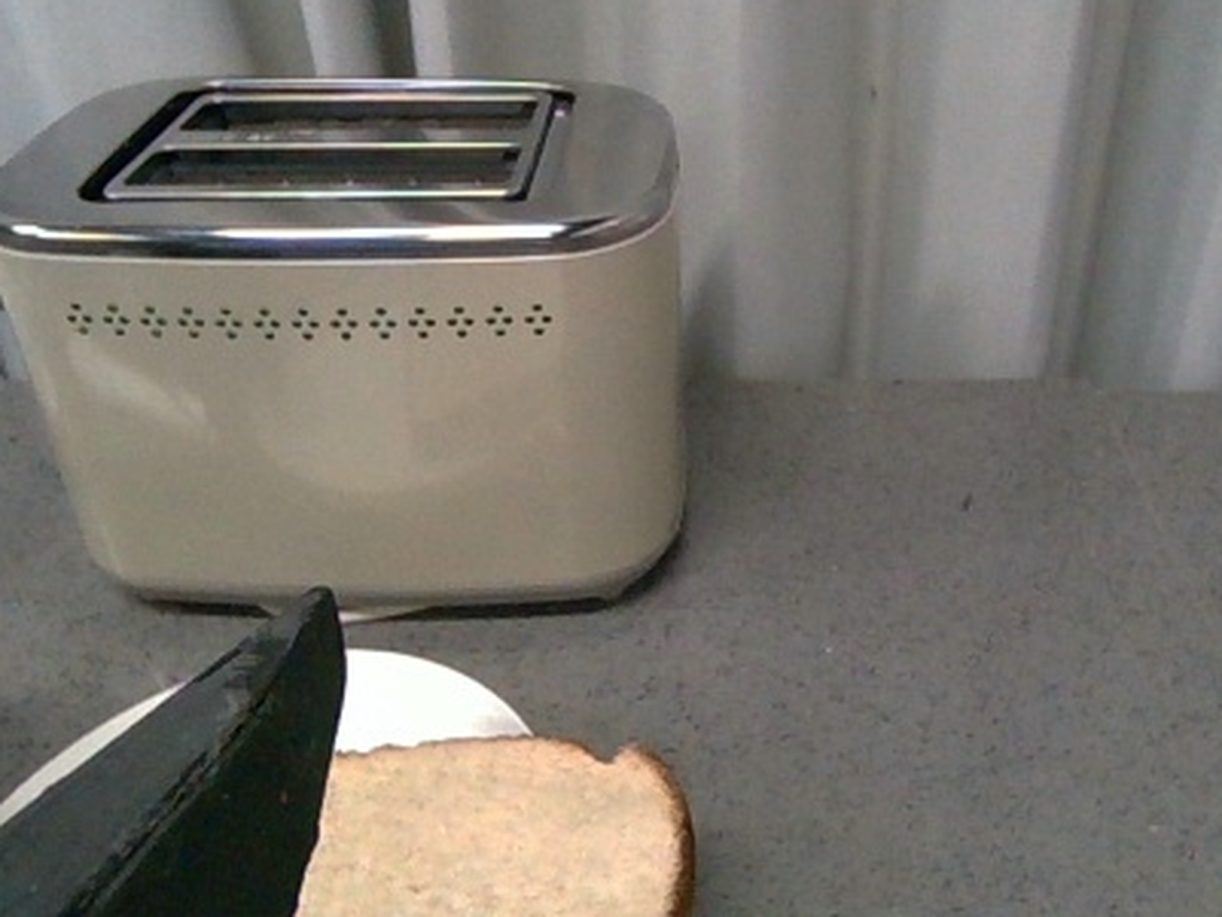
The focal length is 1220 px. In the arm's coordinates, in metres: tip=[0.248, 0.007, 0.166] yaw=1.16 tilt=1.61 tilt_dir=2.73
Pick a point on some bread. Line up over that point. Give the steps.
Bread: at (473, 900)
Where the gripper would land: below the picture
Offset right in the picture ≈ -0.077 m
Offset up in the picture ≈ 0.137 m
Picture right, in the arm's axes = (cos(yaw), sin(yaw)) = (cos(1.16), sin(1.16)) = (0.399, 0.917)
Picture up, in the arm's axes = (-sin(yaw), cos(yaw)) = (-0.917, 0.399)
Move = offset right × picture right + offset up × picture up = -0.077 × (0.399, 0.917) + 0.137 × (-0.917, 0.399) = (-0.156, -0.016) m
Goal = tip + move = (0.248, 0.007) + (-0.156, -0.016) = (0.092, -0.009) m
Length of the move = √((-0.156)² + (-0.016)²) = 0.157 m
Lined up before the move (within 0.02 m)? 0.157 ≥ 0.02, so no
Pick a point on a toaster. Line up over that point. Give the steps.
Toaster: at (336, 351)
Where the gripper would land: below the picture
Offset right in the picture ≈ -0.144 m
Offset up in the picture ≈ 0.296 m
Picture right, in the arm's axes = (cos(yaw), sin(yaw)) = (cos(1.16), sin(1.16)) = (0.399, 0.917)
Picture up, in the arm's axes = (-sin(yaw), cos(yaw)) = (-0.917, 0.399)
Move = offset right × picture right + offset up × picture up = -0.144 × (0.399, 0.917) + 0.296 × (-0.917, 0.399) = (-0.329, -0.014) m
Goal = tip + move = (0.248, 0.007) + (-0.329, -0.014) = (-0.081, -0.007) m
Length of the move = √((-0.329)² + (-0.014)²) = 0.329 m
Lined up before the move (within 0.02 m)? 0.329 ≥ 0.02, so no
